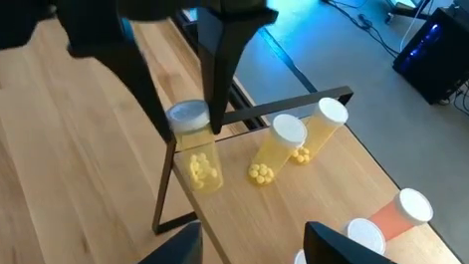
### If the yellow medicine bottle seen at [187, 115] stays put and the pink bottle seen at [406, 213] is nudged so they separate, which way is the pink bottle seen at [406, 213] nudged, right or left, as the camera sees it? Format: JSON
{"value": "right"}

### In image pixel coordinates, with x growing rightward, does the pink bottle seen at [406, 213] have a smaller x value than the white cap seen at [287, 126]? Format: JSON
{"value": "no"}

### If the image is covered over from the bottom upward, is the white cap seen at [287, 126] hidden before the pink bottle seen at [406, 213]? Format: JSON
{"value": "no"}

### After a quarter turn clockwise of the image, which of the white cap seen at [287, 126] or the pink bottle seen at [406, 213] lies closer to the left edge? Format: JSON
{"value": "the pink bottle"}

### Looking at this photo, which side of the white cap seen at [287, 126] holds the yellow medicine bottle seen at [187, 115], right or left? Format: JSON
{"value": "left"}

